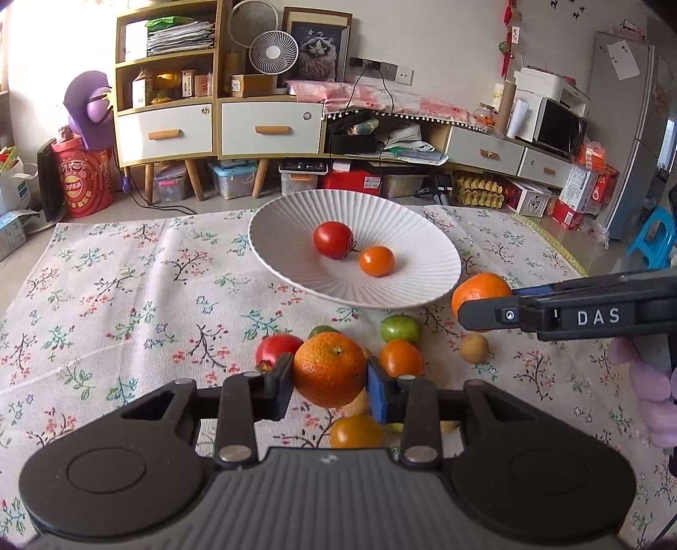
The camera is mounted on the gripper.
Looking through the camera, the ribbed white plate near (426, 270) is about 12.0 inches away.
The span of the red tomato near (332, 237) from edge to edge is 1.5 inches.
Side to side, the width of the smaller orange tomato near (377, 260) is about 1.3 inches.
In camera coordinates, the red tomato near (332, 237) has a depth of 12.2 inches.
